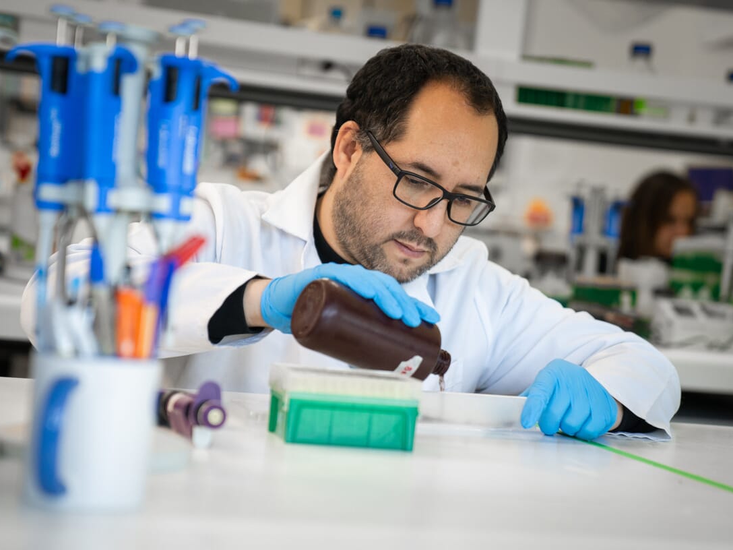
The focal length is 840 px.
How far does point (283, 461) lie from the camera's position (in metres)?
0.91

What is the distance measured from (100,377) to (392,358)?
1.86ft

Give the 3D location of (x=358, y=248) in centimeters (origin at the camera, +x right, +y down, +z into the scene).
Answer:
(-2, -6, 192)

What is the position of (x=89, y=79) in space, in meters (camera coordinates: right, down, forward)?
(-0.23, -0.16, 0.71)

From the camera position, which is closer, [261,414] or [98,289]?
[98,289]

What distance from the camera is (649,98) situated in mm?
3144

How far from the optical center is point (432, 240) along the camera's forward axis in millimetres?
1836

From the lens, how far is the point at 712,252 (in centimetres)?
396

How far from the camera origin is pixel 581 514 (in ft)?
2.70

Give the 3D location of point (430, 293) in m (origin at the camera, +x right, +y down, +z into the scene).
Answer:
(0.15, 0.04, 2.03)

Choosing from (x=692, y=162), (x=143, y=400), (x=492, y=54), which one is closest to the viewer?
(x=143, y=400)

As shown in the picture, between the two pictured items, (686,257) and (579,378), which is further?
(686,257)

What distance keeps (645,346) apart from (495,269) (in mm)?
539

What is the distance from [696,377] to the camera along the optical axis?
2.90 m

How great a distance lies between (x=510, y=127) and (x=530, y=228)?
3.25 metres

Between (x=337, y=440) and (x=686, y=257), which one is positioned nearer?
(x=337, y=440)

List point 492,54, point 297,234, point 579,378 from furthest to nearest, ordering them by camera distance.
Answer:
point 492,54 > point 297,234 > point 579,378

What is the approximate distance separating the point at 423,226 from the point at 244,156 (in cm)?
396

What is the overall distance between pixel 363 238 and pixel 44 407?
1.28 meters

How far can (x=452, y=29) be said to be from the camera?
3.19 metres

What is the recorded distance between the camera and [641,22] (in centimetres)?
634

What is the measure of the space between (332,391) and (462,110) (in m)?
0.96

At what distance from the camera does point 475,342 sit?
1.99 meters
